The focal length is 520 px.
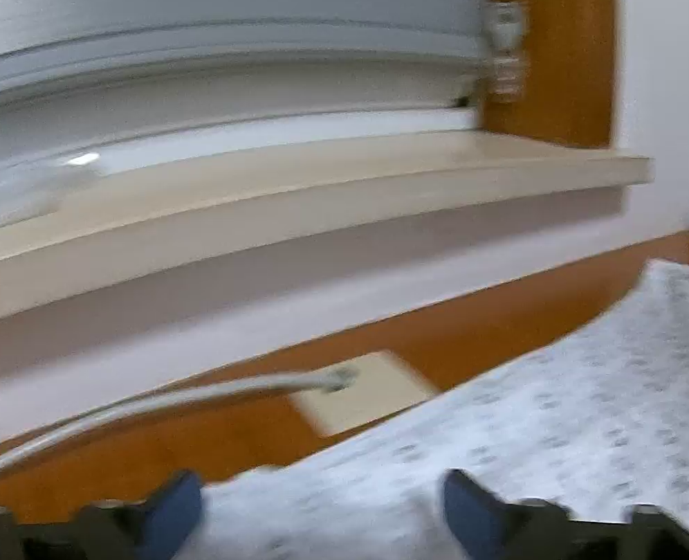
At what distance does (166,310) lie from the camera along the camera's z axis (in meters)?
0.28

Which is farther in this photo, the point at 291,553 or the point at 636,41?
the point at 636,41

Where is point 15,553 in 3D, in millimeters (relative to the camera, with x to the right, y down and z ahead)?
(-56, 44, 65)

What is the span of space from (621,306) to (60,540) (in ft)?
1.25

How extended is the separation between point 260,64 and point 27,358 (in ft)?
0.78

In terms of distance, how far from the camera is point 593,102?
1.322 ft

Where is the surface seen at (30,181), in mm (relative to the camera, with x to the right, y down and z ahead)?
(-173, -61, 249)

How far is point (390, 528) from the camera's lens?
0.17m

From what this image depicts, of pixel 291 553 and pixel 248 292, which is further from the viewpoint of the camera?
pixel 248 292

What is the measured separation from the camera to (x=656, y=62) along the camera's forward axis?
48.0 centimetres

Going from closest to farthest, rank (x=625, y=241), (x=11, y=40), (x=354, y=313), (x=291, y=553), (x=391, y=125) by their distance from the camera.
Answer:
1. (x=291, y=553)
2. (x=11, y=40)
3. (x=354, y=313)
4. (x=391, y=125)
5. (x=625, y=241)

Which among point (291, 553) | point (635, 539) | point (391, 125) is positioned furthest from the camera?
point (391, 125)

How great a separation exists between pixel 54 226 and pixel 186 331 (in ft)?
0.34

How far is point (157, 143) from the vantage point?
0.33 meters

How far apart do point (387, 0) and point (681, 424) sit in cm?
34.8

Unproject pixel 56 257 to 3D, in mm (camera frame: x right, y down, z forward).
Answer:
(-121, -13, 197)

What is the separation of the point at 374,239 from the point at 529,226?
0.539ft

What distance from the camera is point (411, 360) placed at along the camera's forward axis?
317 millimetres

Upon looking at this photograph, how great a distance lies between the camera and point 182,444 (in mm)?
245

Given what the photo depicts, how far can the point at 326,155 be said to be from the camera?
1.116 ft

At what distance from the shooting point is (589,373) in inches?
10.70

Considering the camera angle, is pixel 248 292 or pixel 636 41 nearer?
pixel 248 292

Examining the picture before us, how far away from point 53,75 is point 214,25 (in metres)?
0.10
